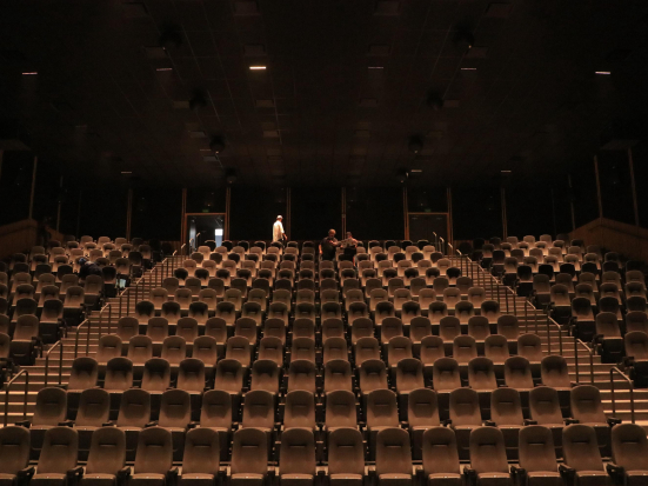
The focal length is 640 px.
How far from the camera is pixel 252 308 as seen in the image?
9.14 m

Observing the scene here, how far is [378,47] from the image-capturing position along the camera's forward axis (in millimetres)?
9176

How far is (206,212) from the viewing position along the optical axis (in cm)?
1817

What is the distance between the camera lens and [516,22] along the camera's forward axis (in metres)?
8.54

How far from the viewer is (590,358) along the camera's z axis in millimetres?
7648

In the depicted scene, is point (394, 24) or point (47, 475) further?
point (394, 24)

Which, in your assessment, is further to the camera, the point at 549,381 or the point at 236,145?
the point at 236,145

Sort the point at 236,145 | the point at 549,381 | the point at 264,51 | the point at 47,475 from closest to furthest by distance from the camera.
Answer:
the point at 47,475, the point at 549,381, the point at 264,51, the point at 236,145

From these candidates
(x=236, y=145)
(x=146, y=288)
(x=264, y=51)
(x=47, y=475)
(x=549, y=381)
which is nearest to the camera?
(x=47, y=475)

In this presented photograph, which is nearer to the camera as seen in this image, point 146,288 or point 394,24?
point 394,24

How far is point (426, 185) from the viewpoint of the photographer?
18.0 m

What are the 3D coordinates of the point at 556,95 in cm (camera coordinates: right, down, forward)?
(405, -256, 1119)

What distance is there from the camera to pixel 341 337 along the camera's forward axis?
8.23 meters

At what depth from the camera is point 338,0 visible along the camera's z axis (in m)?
7.95

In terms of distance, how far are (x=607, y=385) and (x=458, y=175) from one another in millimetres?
9789

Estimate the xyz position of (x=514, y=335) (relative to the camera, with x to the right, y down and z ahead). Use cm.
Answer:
(252, 123, 850)

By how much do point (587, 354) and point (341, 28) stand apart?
18.1ft

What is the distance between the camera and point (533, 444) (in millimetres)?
6044

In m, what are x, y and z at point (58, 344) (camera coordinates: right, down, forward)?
(-3.63, 1.38, 8.73)

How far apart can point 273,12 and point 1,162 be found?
8.40 metres

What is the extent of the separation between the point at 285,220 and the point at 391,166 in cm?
383

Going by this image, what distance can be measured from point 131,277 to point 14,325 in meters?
3.11

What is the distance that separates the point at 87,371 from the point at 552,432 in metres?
5.11
